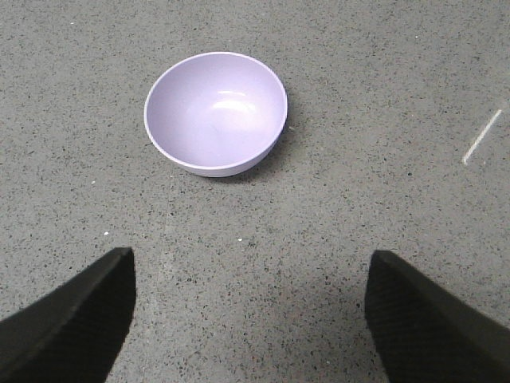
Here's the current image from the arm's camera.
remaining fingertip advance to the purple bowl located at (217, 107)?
0.318 metres
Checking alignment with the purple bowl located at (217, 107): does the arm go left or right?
Left
